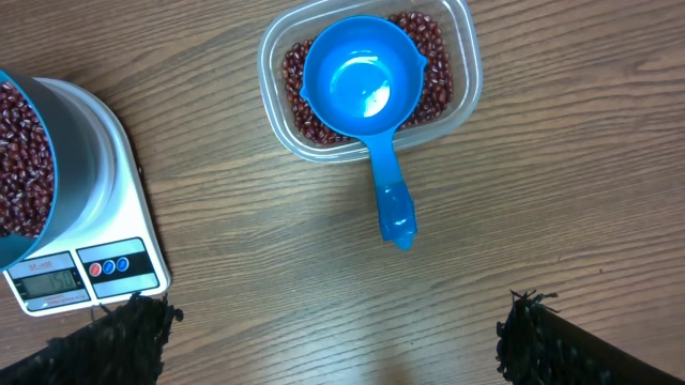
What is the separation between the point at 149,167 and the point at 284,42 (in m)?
0.19

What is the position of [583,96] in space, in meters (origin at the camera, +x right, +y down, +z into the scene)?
(0.227, -0.088, 0.320)

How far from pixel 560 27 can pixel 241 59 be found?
0.29 metres

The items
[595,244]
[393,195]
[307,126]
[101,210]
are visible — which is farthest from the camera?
[595,244]

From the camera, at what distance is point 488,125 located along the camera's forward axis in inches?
12.84

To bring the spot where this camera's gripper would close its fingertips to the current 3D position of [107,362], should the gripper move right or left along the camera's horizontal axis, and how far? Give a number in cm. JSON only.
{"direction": "left", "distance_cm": 4.8}

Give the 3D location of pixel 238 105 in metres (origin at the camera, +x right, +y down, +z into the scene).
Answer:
(-0.096, -0.081, 0.330)

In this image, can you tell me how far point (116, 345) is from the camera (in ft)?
0.24

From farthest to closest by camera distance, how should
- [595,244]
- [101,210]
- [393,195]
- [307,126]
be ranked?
[595,244] > [101,210] > [307,126] > [393,195]

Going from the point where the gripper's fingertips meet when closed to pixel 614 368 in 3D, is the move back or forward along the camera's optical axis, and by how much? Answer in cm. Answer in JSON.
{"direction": "back", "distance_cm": 3.4}

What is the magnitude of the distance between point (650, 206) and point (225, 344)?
17.55 inches

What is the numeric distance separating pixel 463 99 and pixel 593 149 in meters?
0.17

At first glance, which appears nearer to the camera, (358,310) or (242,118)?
(242,118)

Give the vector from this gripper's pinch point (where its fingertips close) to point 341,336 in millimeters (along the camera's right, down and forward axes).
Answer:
(3, 116, 263)

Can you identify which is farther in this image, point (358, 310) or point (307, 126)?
point (358, 310)

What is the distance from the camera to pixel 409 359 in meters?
0.36

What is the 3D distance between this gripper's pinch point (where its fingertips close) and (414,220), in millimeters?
162

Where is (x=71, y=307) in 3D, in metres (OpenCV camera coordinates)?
(-0.271, 0.118, 0.347)

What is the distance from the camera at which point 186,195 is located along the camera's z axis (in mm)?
343

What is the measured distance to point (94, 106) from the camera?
0.31 metres

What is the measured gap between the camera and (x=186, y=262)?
1.155 feet

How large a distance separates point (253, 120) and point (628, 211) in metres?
0.37

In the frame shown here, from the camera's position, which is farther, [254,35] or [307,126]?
[254,35]

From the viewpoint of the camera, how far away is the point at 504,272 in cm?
34.4

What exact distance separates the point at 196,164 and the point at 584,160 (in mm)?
374

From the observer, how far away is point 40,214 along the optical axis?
29.3cm

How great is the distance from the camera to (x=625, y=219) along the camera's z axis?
334 mm
